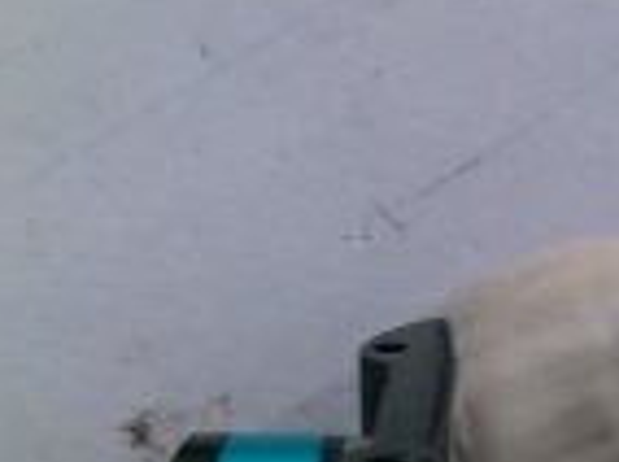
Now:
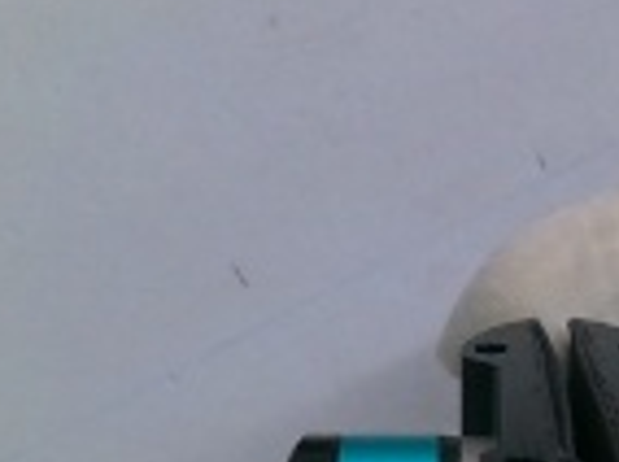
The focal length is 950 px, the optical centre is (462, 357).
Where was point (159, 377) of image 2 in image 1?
out of view
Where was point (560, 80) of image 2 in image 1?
out of view
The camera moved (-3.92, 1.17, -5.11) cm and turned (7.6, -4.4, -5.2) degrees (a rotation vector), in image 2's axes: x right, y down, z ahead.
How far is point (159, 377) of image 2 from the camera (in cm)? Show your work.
Match in image 1: out of view, so can't triangulate
Depth ~ 16.5 cm
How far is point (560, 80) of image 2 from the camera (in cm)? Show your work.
Match in image 1: out of view, so can't triangulate
Depth ~ 20.9 cm
